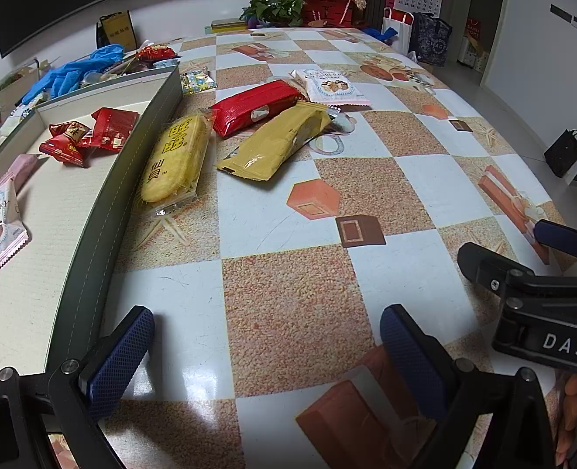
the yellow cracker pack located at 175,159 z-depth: 14.1 cm
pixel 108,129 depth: 16.2 cm
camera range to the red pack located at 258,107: 18.6 cm
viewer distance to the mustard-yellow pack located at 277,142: 16.1 cm
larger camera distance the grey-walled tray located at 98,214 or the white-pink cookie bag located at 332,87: the white-pink cookie bag
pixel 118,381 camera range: 6.7 cm
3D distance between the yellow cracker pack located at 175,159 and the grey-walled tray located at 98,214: 5.4 cm
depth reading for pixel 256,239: 13.6 cm
